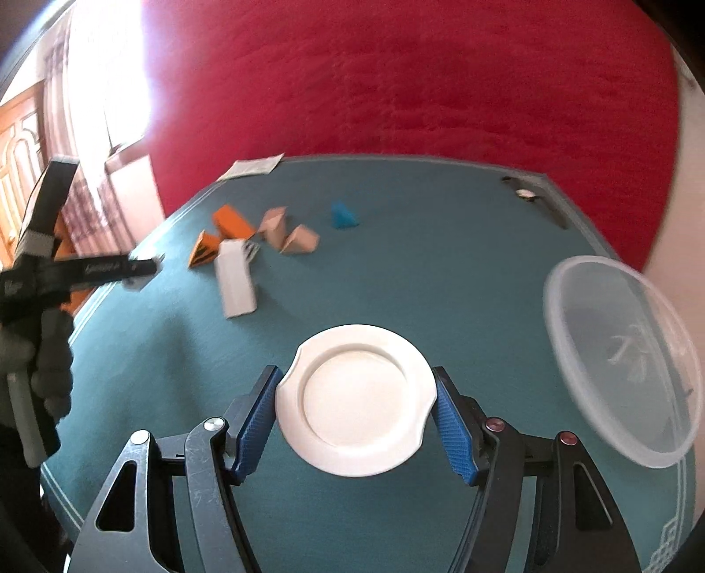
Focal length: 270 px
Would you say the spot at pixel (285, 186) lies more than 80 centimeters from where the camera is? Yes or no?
no
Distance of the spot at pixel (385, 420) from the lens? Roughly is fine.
10 centimeters
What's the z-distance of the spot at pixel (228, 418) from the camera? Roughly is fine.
8 centimeters
